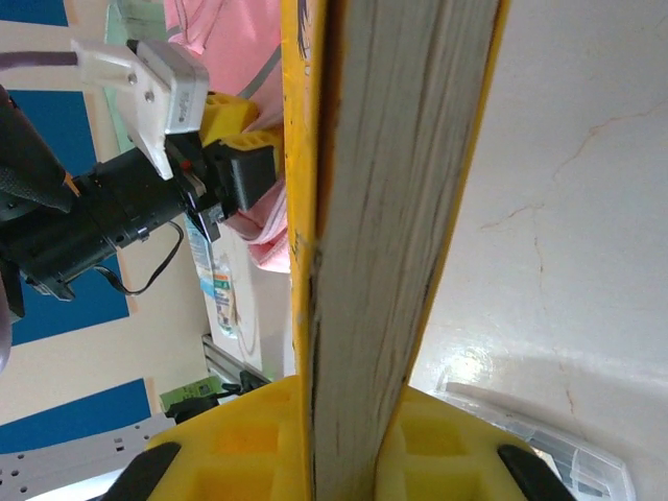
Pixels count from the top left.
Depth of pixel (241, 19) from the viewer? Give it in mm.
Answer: 364 millimeters
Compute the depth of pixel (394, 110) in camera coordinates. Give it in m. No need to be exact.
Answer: 0.05 meters
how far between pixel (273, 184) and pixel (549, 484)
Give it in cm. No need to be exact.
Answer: 30 centimeters
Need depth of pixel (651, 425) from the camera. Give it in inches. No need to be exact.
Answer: 8 inches
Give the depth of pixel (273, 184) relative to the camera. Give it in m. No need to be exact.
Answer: 0.33 meters
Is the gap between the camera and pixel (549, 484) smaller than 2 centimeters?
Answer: no
